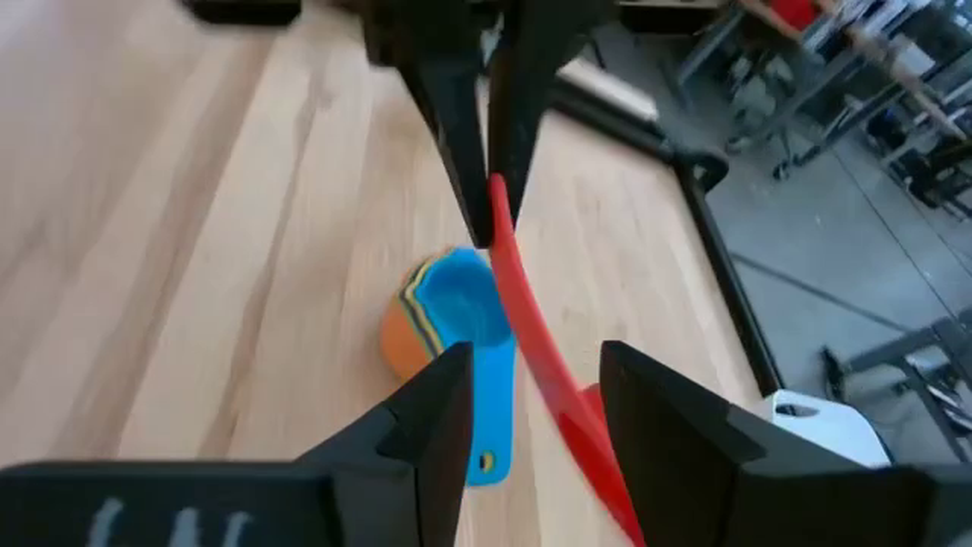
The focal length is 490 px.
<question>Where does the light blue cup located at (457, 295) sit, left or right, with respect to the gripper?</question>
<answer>Left</answer>
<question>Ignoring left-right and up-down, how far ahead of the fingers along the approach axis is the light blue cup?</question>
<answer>19.6 centimetres</answer>
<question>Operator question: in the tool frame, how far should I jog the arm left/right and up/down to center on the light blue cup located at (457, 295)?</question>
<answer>3.0 centimetres to the left, 6.7 centimetres down</answer>
